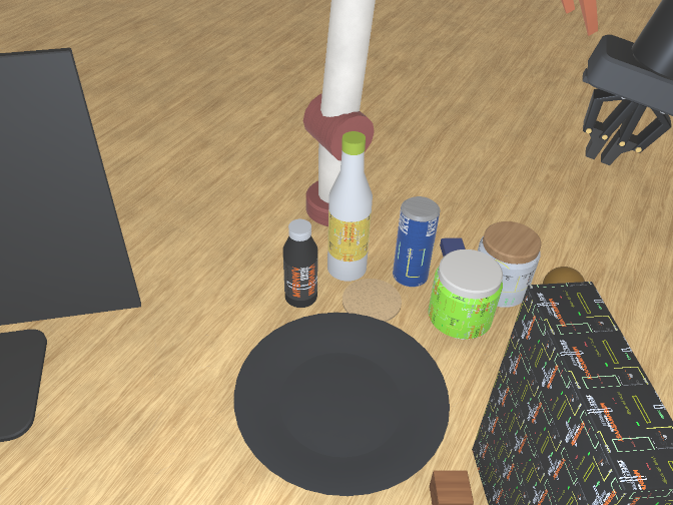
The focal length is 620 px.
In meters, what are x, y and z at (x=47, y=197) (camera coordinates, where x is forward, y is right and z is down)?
(0.596, -0.286, -0.054)

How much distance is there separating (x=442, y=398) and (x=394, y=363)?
0.265 ft

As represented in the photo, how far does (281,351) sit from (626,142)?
0.469 metres

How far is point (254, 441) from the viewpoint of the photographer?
0.705 m

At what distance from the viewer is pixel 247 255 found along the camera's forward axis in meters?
0.964

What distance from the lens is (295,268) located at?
83.2 centimetres

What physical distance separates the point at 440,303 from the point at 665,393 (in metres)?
0.297

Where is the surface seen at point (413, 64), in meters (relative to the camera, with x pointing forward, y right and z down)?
(1.457, 0.179, -0.440)

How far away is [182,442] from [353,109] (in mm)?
510

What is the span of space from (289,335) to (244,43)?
0.960 meters

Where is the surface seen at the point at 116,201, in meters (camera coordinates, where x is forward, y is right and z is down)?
(1.053, -0.382, -0.088)

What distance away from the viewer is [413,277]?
2.962 ft

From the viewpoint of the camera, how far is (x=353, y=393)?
0.777 m

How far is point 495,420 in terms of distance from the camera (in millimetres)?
645

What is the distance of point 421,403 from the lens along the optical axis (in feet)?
2.498

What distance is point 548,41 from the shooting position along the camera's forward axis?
156.1 cm

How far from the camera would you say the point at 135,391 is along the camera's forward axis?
772 mm

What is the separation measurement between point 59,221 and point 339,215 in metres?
0.368
